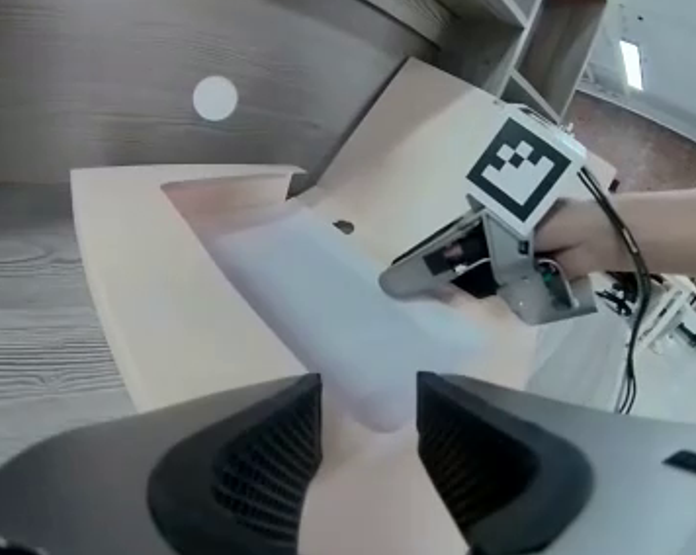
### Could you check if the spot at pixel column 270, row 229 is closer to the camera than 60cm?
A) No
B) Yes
B

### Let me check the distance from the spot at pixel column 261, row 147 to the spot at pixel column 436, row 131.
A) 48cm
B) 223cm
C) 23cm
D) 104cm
C

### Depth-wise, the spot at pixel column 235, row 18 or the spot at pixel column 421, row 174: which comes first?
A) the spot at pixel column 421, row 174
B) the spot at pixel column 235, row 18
B

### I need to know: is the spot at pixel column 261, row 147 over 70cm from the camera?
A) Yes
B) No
B

